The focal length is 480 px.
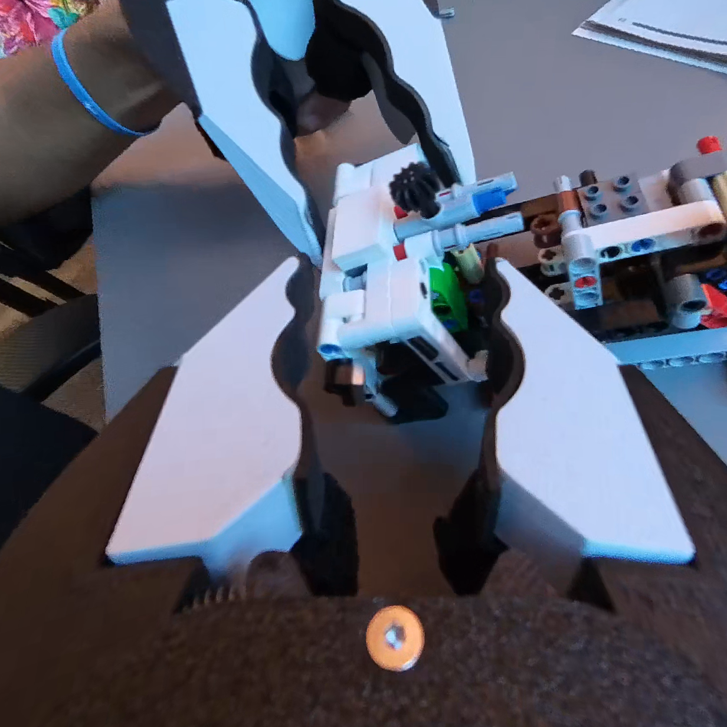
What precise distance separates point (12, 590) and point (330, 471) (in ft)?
0.41

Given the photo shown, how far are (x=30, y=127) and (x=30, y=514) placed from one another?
0.29 meters

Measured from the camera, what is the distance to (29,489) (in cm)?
22.7

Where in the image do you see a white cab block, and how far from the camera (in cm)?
(376, 295), 12.3 cm

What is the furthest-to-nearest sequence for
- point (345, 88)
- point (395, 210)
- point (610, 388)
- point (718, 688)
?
1. point (345, 88)
2. point (395, 210)
3. point (610, 388)
4. point (718, 688)

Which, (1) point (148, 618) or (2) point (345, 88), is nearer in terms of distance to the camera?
(1) point (148, 618)

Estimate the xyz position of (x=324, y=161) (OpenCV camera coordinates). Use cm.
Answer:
(-2.2, -12.2, 27.4)

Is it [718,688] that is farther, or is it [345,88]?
[345,88]

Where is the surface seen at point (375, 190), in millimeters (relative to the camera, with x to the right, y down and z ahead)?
(4, -54, 142)

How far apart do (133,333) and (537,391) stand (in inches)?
9.96

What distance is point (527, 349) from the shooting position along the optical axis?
9.4cm

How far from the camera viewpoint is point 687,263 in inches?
4.52

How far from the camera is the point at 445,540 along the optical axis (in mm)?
156

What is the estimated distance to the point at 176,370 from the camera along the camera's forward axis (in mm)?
96

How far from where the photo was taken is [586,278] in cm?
11.9

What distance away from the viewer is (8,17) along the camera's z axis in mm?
694

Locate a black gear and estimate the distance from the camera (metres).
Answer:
(413, 191), 0.120 metres

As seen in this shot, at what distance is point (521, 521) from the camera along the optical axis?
70 mm

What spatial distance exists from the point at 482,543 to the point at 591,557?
0.09 metres
